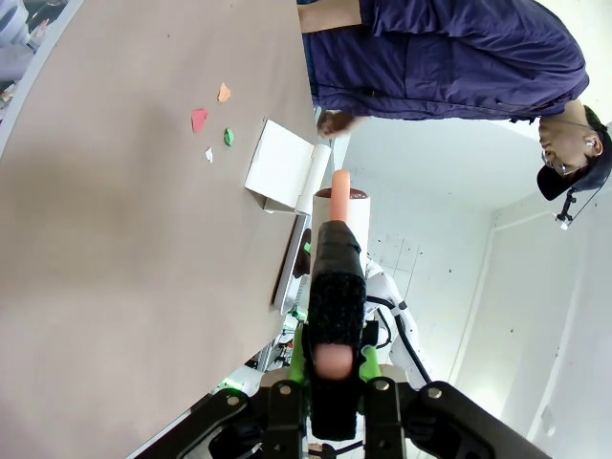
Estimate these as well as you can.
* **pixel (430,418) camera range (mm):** 86
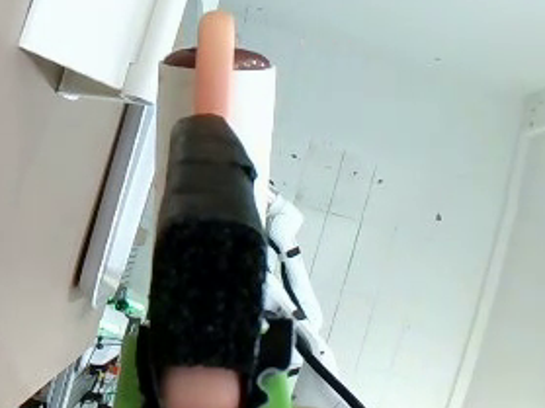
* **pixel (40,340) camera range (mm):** 770
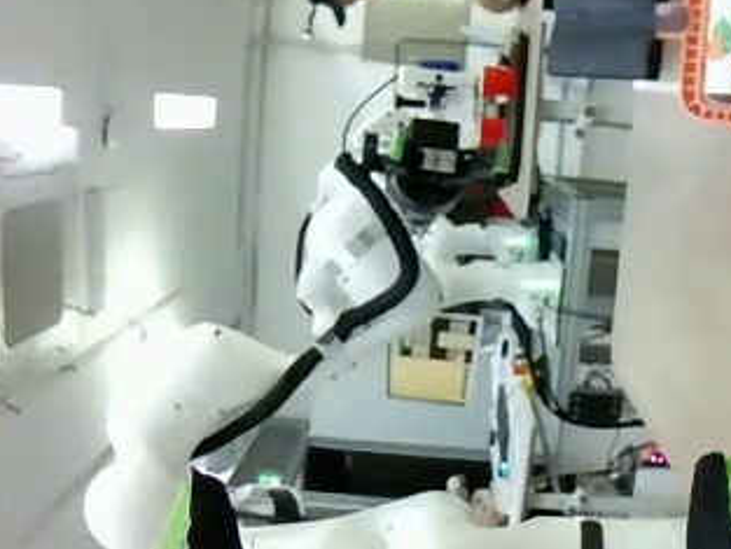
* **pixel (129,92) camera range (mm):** 3918
